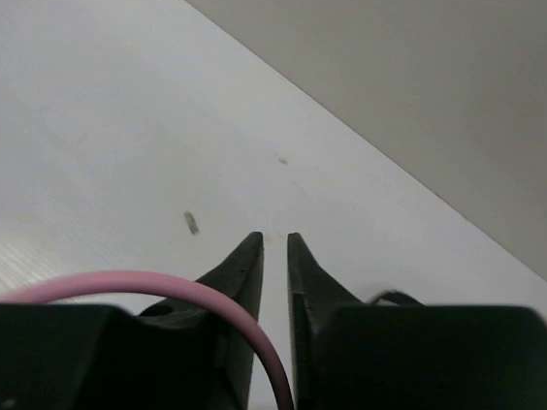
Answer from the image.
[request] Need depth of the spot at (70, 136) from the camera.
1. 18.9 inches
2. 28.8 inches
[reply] 1. 18.9 inches
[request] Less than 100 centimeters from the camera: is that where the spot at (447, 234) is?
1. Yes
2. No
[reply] 1. Yes
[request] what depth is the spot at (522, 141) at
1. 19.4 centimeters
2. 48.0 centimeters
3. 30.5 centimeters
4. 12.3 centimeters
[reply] 2. 48.0 centimeters
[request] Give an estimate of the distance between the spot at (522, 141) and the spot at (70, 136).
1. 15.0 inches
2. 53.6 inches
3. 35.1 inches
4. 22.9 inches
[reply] 4. 22.9 inches
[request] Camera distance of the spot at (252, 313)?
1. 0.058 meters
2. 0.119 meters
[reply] 2. 0.119 meters
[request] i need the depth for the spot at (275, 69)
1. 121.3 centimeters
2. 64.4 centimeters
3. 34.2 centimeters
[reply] 2. 64.4 centimeters
